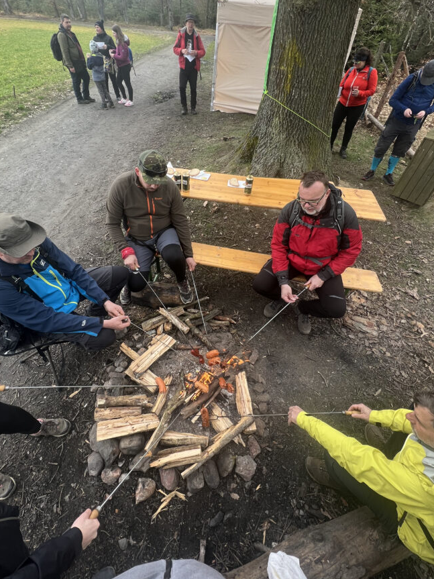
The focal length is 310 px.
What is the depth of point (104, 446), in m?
2.781
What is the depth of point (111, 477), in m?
2.668
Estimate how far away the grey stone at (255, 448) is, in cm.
288.7
